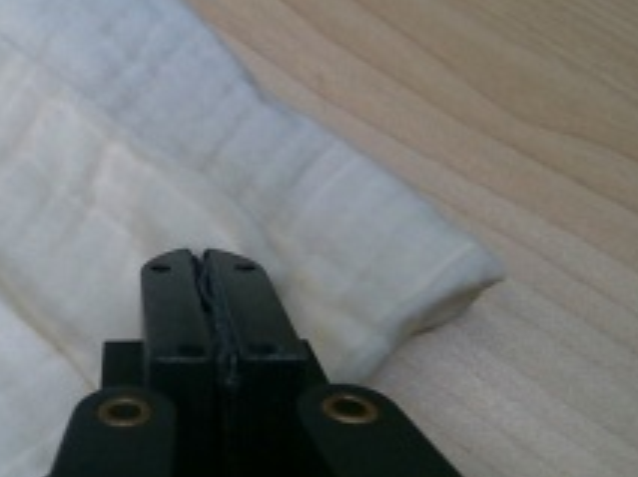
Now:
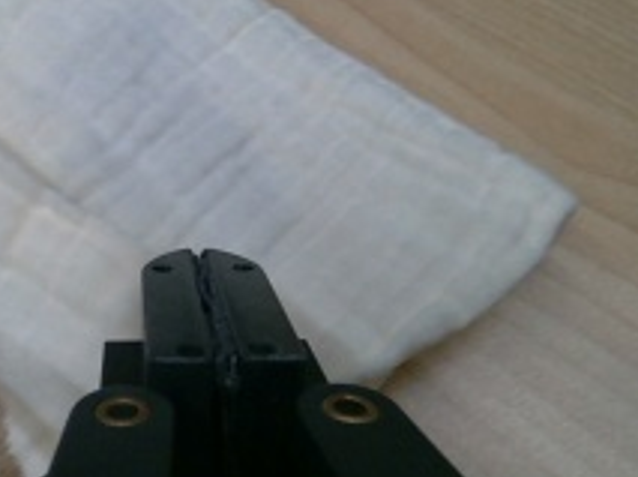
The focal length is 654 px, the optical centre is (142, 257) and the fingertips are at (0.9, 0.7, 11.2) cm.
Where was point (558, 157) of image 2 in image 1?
[503, 109]
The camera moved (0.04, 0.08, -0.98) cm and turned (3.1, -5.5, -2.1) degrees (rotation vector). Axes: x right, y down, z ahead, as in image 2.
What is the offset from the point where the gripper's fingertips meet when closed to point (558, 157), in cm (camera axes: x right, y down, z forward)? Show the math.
Same point in image 1: (503, 109)
Lens distortion: small
With the camera's turn undone = (503, 109) rotated by (-3.1, 5.5, 2.1) degrees = (590, 153)
Shift in x = 590 - 558 = 32 px
Pixels from centre = 590 - 142 = 448 px
Depth = (focal length · move right - pixels from centre · move ahead) / shift = (654 · 0.04 - 448 · (-0.98)) / 32 = (26.16 - (-439.04)) / 32 = 465.2 / 32 = 14.5 cm
Right of the camera = (x - centre x) · depth / focal length = (558 - 142) · 14.5 / 654 = 9.2 cm
Down from the camera = (y - centre y) · depth / focal length = (157 - 257) · 14.5 / 654 = -2.2 cm
From the fingertips = (right, down, depth) - fingertips = (9.2, -2.2, 14.5) - (0.9, 0.7, 11.2) = (8.3, -2.9, 3.3) cm
Between the fingers? no
